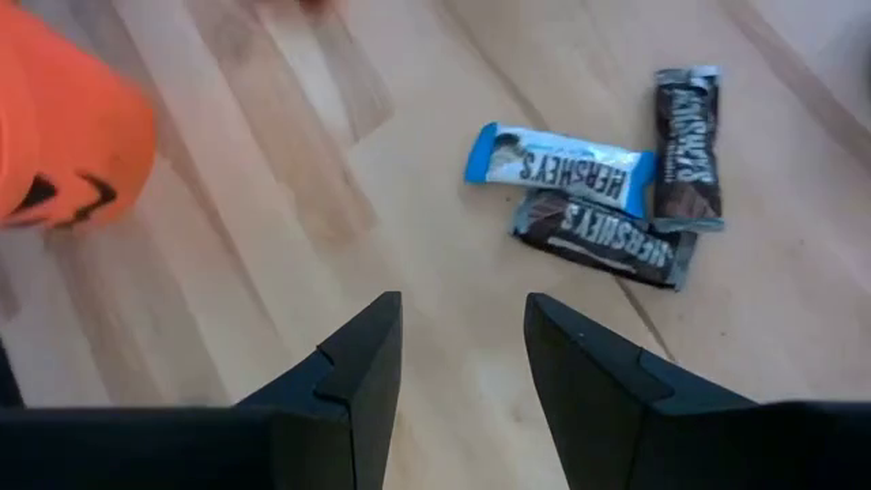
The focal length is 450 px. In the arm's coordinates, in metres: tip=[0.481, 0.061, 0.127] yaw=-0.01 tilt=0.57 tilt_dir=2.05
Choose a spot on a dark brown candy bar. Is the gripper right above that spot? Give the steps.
Dark brown candy bar: at (687, 202)
Going straight down, the gripper lands at: (524, 310)
Error right in the picture ≈ 0.076 m
Error up in the picture ≈ 0.049 m
Picture right, in the arm's axes = (cos(yaw), sin(yaw)) = (cos(-0.01), sin(-0.01)) = (1.000, -0.010)
Picture up, in the arm's axes = (-sin(yaw), cos(yaw)) = (0.010, 1.000)
Move = error right · picture right + error up · picture up = 0.076 · (1.000, -0.010) + 0.049 · (0.010, 1.000) = (0.076, 0.048) m
Goal = tip + move = (0.481, 0.061) + (0.076, 0.048) = (0.557, 0.109) m
Distance to move = √(0.076² + 0.048²) = 0.090 m
Lined up (within 0.02 m)? 0.090 ≥ 0.02, so no
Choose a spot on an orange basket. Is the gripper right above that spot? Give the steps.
Orange basket: at (76, 117)
Going straight down, the gripper lands at: (524, 310)
Error right in the picture ≈ -0.224 m
Error up in the picture ≈ 0.101 m
Picture right, in the arm's axes = (cos(yaw), sin(yaw)) = (cos(-0.01), sin(-0.01)) = (1.000, -0.010)
Picture up, in the arm's axes = (-sin(yaw), cos(yaw)) = (0.010, 1.000)
Move = error right · picture right + error up · picture up = -0.224 · (1.000, -0.010) + 0.101 · (0.010, 1.000) = (-0.223, 0.103) m
Goal = tip + move = (0.481, 0.061) + (-0.223, 0.103) = (0.258, 0.164) m
Distance to move = √((-0.223)² + 0.103²) = 0.246 m
Lined up (within 0.02 m)? 0.246 ≥ 0.02, so no
